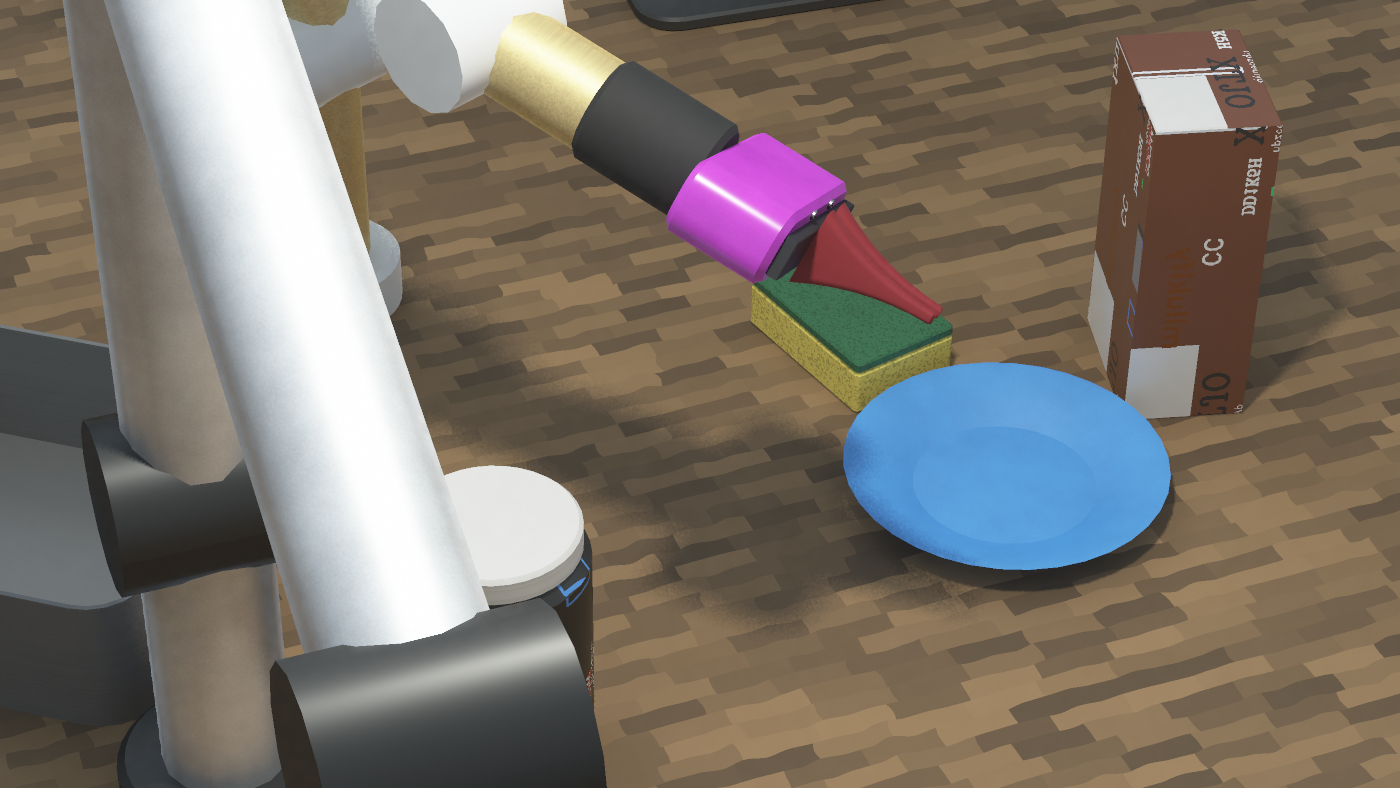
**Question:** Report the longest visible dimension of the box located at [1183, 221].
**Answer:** 21 centimetres

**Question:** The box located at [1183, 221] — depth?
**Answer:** 166 centimetres

